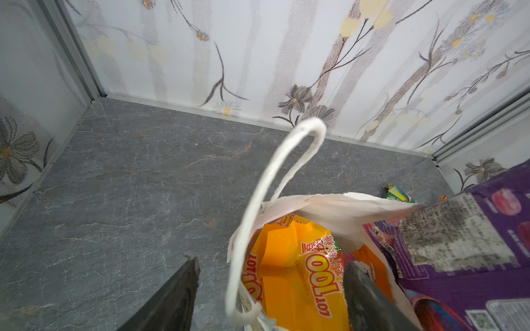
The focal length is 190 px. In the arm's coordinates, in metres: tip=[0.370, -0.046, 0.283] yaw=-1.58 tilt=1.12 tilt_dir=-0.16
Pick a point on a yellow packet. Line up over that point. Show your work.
Yellow packet: pixel (301, 271)
Spot straight below the gripper: (218, 298)
Gap right in the picture: about 0.073 m
Gap up in the picture: about 0.017 m
Picture right, in the arm's axes = (cos(yaw), sin(yaw)) = (cos(-1.58), sin(-1.58)) = (-0.009, -1.000)
Picture up, in the arm's axes = (-sin(yaw), cos(yaw)) = (1.000, -0.009)
Move = gap right * picture right + gap up * picture up = 0.073 * (-0.009, -1.000) + 0.017 * (1.000, -0.009) = (0.016, -0.073) m
Goal = tip + move = (0.370, -0.046) + (0.016, -0.073) = (0.386, -0.119) m
Distance to move = sqrt(0.016^2 + (-0.073)^2) = 0.075 m
Lined up before moving (within 0.02 m)? 0.075 >= 0.02, so no
